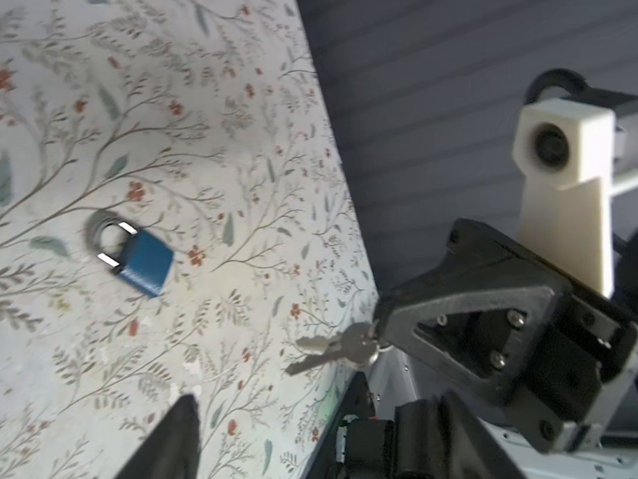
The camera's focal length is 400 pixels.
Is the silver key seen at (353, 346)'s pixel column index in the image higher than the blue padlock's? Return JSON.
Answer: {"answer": "yes"}
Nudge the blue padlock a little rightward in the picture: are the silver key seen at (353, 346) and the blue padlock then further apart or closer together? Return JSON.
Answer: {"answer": "closer together"}
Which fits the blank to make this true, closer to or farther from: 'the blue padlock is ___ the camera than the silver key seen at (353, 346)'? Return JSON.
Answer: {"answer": "farther from"}
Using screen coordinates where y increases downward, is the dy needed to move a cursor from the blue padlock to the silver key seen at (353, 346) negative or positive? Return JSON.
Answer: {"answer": "positive"}
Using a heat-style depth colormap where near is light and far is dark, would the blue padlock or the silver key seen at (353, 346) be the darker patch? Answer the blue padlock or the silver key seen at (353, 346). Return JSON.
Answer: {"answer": "the blue padlock"}
